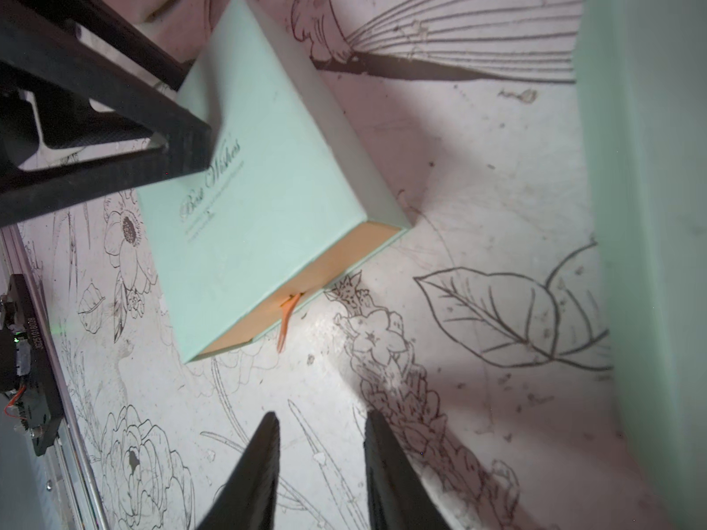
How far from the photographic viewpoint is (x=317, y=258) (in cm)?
8.2

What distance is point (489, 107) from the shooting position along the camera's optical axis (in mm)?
94

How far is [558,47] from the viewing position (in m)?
0.087

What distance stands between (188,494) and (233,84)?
0.203 meters

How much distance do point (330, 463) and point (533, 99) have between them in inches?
5.34

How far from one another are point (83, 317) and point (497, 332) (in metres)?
0.319

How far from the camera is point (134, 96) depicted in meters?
0.081

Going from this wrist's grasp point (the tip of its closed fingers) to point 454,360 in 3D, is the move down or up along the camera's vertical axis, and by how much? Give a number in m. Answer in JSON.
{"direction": "up", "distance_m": 0.021}

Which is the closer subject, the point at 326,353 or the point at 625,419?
the point at 625,419

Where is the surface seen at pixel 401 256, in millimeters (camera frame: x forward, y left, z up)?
(107, -16, 3)

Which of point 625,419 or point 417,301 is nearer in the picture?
point 625,419

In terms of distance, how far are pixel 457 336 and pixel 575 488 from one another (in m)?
0.044

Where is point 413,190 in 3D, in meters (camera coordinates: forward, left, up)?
(0.105, -0.020, 0.024)

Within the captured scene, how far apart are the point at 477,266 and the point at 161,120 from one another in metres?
0.108

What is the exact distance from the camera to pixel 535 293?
0.295ft

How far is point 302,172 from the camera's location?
0.273ft

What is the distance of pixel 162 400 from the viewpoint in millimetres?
179

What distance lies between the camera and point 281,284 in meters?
0.088

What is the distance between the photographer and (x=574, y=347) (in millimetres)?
86

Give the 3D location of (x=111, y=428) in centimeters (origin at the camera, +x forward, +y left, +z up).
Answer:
(21.4, 18.9, -11.9)

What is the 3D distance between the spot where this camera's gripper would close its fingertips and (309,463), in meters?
0.043

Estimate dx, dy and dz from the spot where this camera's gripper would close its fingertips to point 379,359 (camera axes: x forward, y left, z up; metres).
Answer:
(0.016, -0.019, 0.017)

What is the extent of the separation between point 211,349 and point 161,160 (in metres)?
0.066

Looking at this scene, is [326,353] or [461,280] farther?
[326,353]

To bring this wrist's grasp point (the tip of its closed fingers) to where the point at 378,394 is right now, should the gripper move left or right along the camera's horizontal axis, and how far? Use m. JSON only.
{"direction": "right", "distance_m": 0.019}
